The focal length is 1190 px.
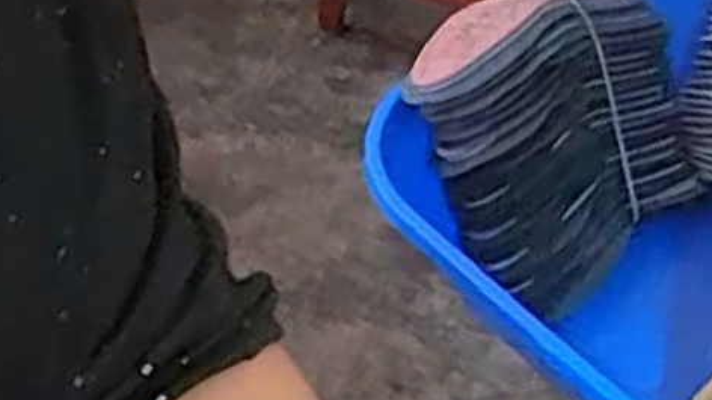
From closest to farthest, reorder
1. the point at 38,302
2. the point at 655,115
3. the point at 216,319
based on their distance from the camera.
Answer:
1. the point at 38,302
2. the point at 216,319
3. the point at 655,115

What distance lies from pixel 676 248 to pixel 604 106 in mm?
140

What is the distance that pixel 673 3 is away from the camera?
1.061 meters

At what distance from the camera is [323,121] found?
80.89 inches

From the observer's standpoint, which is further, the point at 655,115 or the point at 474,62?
the point at 655,115

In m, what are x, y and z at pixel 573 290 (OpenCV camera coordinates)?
(0.174, 0.073, 0.940)

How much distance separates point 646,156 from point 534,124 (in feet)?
0.502

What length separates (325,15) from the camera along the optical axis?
90.42 inches

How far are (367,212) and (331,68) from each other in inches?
12.88

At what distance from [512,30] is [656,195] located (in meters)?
0.213

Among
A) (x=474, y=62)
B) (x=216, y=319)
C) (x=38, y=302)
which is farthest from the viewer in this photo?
(x=474, y=62)

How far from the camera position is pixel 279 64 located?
88.16 inches

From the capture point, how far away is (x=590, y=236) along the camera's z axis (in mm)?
953

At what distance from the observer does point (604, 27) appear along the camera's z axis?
92.4 centimetres

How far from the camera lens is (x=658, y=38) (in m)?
1.015

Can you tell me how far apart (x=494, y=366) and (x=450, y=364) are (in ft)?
0.276

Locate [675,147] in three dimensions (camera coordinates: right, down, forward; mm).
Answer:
(278, -45, 1011)

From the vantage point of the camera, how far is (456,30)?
90.7 cm

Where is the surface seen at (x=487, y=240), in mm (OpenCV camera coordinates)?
(101, 31, 908)

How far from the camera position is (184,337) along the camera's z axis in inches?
13.67

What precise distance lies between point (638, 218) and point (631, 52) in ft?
0.458

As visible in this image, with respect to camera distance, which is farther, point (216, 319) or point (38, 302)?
point (216, 319)
